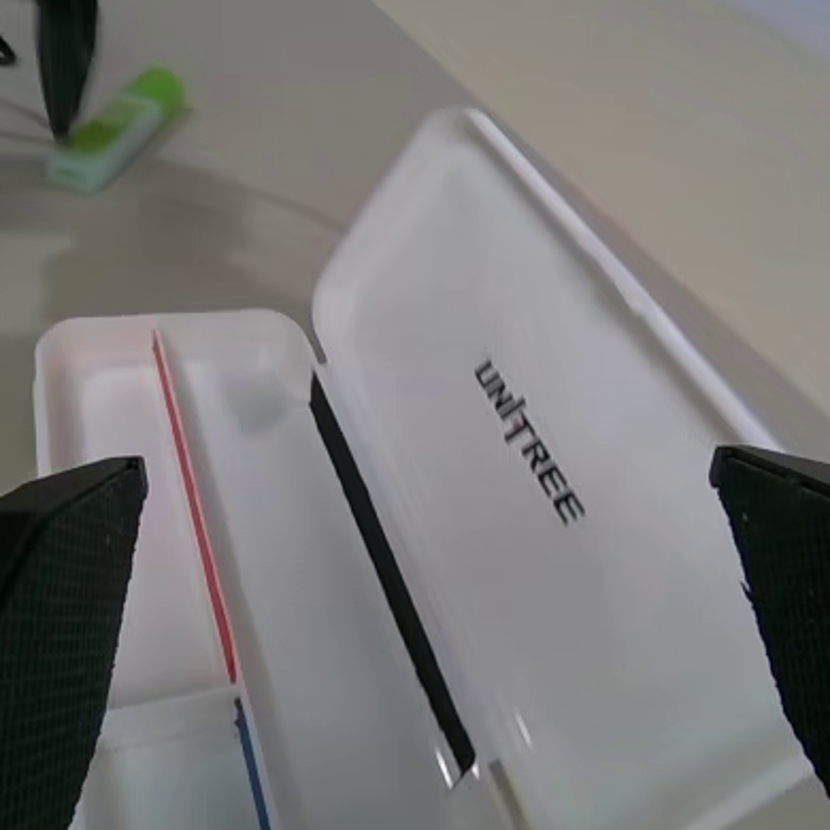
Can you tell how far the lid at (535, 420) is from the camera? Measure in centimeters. It's about 21.6 centimeters away.
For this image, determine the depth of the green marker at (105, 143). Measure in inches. Around 14.4 inches.
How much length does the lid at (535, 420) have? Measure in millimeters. Around 197 millimeters, longest side.
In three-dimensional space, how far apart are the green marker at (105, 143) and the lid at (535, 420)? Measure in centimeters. Straight line: 24.9 centimeters.
